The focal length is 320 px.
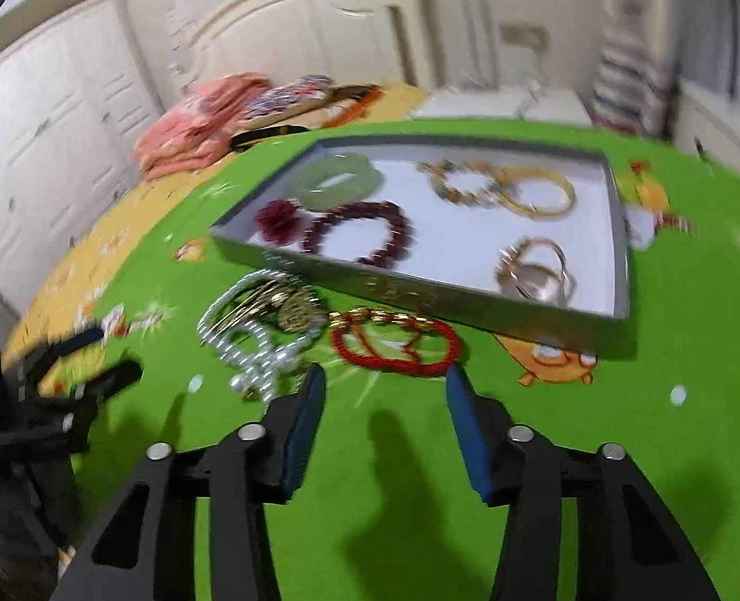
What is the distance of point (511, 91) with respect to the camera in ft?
2.742

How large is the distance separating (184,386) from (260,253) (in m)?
0.107

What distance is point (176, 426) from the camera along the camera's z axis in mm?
168

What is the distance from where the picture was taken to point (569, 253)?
17.0 cm

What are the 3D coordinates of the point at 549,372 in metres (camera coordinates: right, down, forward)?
(0.084, 0.035, 0.132)

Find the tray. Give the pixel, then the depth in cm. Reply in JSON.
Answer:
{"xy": [435, 298], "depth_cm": 15.3}

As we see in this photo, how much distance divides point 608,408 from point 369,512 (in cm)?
11.6

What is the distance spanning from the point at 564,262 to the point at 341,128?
391 millimetres

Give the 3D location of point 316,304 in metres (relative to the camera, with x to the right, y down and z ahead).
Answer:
(-0.032, 0.003, 0.190)

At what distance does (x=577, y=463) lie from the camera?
0.205ft

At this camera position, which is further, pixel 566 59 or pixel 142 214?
pixel 142 214

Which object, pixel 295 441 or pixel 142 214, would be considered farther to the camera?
pixel 142 214

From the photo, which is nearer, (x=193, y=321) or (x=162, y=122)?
(x=193, y=321)

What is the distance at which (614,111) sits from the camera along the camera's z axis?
0.565 metres

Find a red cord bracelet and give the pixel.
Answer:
(394, 342)

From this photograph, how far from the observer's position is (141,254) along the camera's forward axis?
33.9cm

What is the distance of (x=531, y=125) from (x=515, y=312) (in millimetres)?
297

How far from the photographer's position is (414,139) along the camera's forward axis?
0.271 m

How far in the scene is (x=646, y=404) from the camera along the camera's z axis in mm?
103
